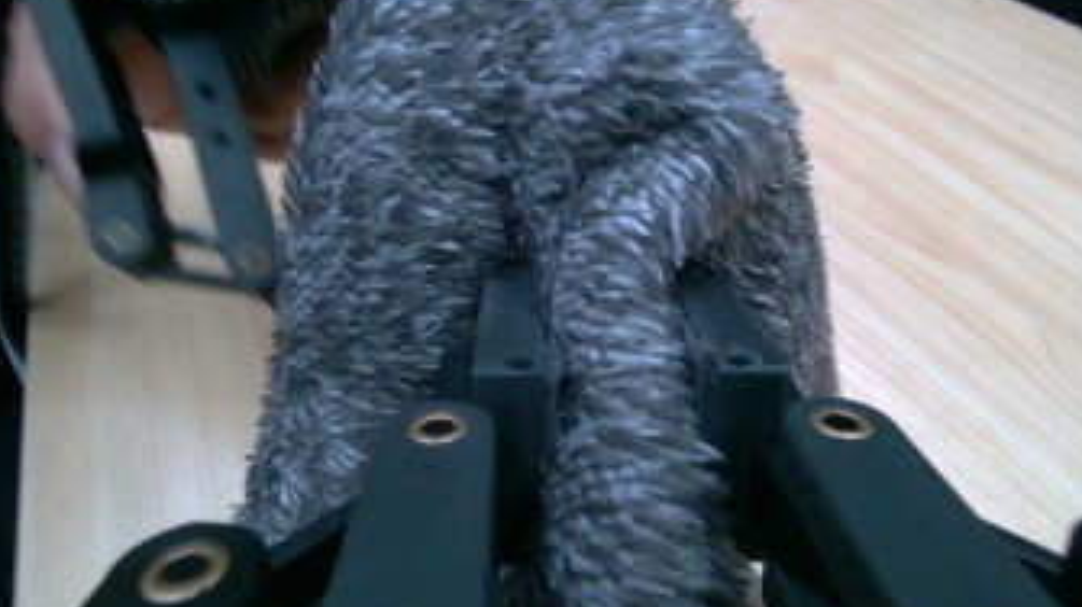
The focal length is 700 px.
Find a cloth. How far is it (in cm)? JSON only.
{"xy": [570, 198], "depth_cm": 9.1}
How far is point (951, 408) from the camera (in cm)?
24.4
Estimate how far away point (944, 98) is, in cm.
38.5
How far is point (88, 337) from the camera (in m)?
0.28
